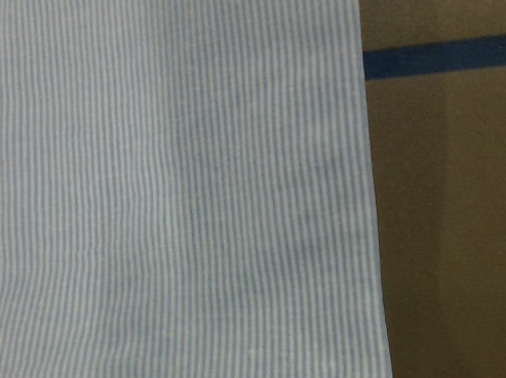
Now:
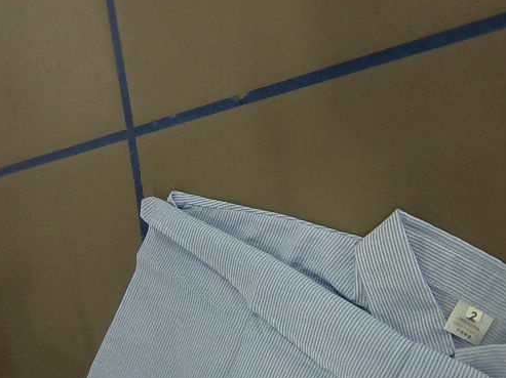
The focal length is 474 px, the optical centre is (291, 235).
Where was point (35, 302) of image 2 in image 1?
out of view
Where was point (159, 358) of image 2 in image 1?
out of view
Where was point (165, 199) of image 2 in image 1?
out of view
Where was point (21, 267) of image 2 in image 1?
out of view
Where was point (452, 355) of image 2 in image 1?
out of view
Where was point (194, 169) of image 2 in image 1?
out of view
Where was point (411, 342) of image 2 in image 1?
out of view
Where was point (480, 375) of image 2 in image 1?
out of view
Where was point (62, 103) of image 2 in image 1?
out of view
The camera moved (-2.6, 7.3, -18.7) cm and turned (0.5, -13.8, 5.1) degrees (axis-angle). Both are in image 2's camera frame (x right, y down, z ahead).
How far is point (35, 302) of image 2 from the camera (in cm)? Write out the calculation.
In image 1: out of view, so can't triangulate
Depth by eye ≈ 54.2 cm
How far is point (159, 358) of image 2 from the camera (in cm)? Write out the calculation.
In image 1: out of view, so can't triangulate
Depth by eye ≈ 45.2 cm
